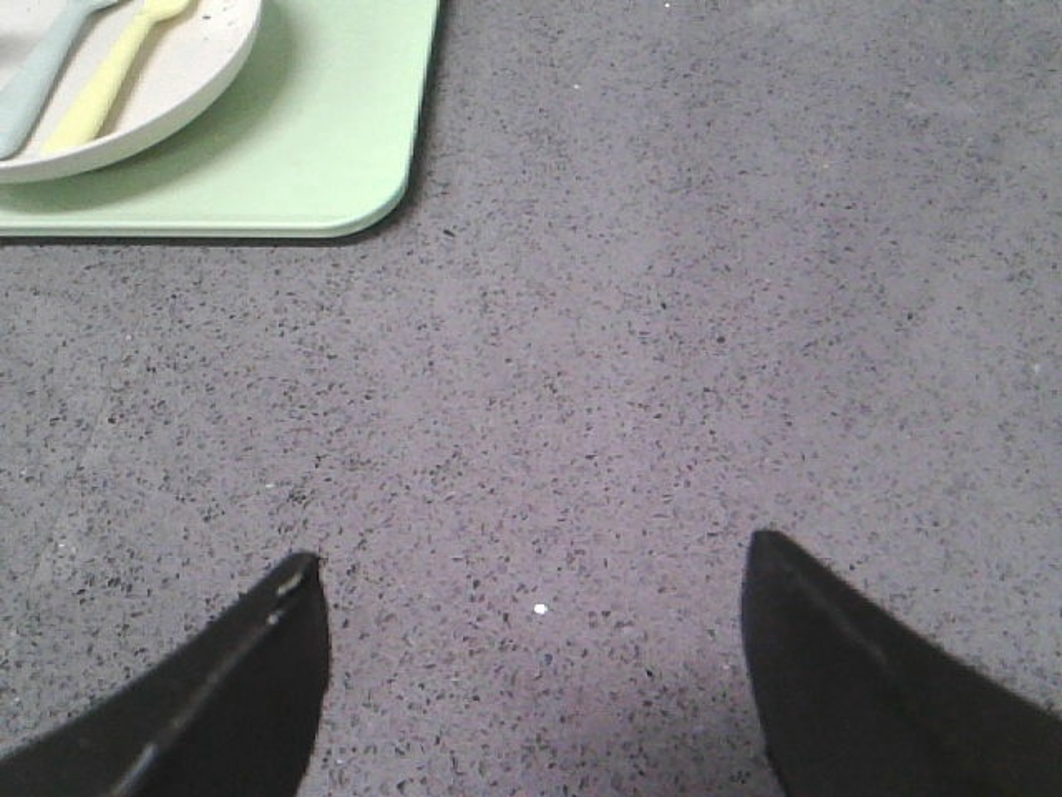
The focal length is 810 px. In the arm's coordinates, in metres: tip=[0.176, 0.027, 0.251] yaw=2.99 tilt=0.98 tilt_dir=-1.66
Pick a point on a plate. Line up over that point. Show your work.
Plate: at (193, 53)
Where the gripper would land: (591, 782)
Error right in the image: about -0.189 m
Error up in the image: about 0.347 m
Image right, in the arm's axes = (cos(yaw), sin(yaw)) = (cos(2.99), sin(2.99)) = (-0.989, 0.151)
Image up, in the arm's axes = (-sin(yaw), cos(yaw)) = (-0.151, -0.989)
Move = error right * image right + error up * image up = -0.189 * (-0.989, 0.151) + 0.347 * (-0.151, -0.989) = (0.135, -0.372) m
New position = tip + move = (0.176, 0.027) + (0.135, -0.372) = (0.311, -0.345) m
Distance to move = sqrt(0.135^2 + (-0.372)^2) = 0.396 m
Already lined up (within 0.02 m)? 0.396 >= 0.02, so no
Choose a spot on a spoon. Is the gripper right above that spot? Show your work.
Spoon: at (27, 90)
Where the gripper would land: (591, 782)
Error right in the image: about -0.270 m
Error up in the image: about 0.325 m
Image right, in the arm's axes = (cos(yaw), sin(yaw)) = (cos(2.99), sin(2.99)) = (-0.989, 0.151)
Image up, in the arm's axes = (-sin(yaw), cos(yaw)) = (-0.151, -0.989)
Move = error right * image right + error up * image up = -0.270 * (-0.989, 0.151) + 0.325 * (-0.151, -0.989) = (0.218, -0.362) m
New position = tip + move = (0.176, 0.027) + (0.218, -0.362) = (0.394, -0.335) m
Distance to move = sqrt(0.218^2 + (-0.362)^2) = 0.423 m
Lined up (within 0.02 m)? 0.423 >= 0.02, so no
